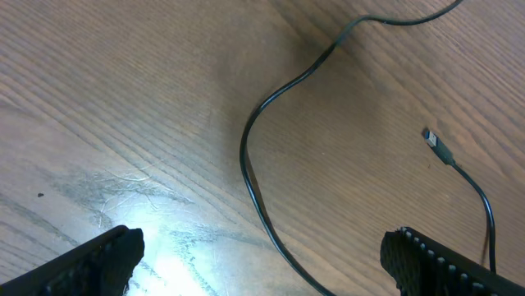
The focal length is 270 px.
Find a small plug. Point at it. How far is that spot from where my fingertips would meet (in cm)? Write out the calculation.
Where the fingertips would meet: pixel (261, 243), depth: about 9.5 cm
Small plug: pixel (438, 147), depth: about 27.7 cm
Forward = object depth - fingertip depth = 27.7 - 9.5 = 18.2 cm
Right of the fingertips: about 18.4 cm
Down from the fingertips: about -3.5 cm
Total distance = sqrt(forward^2 + right^2 + down^2) = sqrt(18.2^2 + 18.4^2 + (-3.5)^2) = 26.1 cm
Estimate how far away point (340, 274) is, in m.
0.26
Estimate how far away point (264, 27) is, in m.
0.25
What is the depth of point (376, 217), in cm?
26.6
